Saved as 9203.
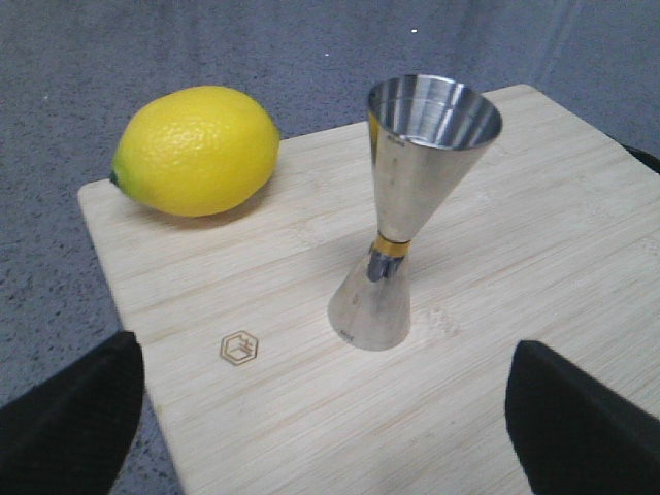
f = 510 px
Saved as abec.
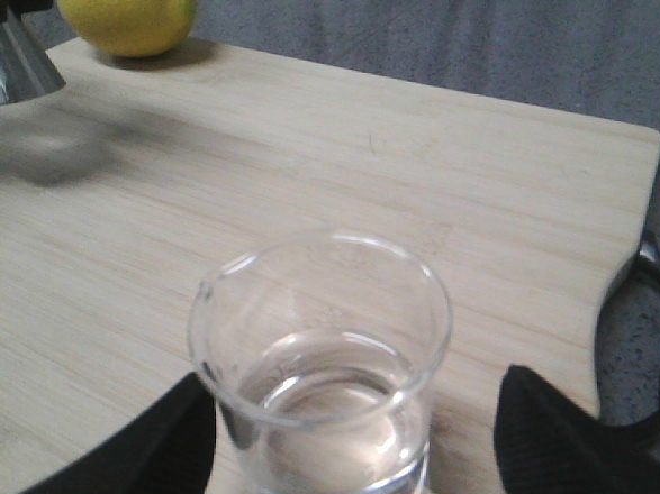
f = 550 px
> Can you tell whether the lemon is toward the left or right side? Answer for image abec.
left
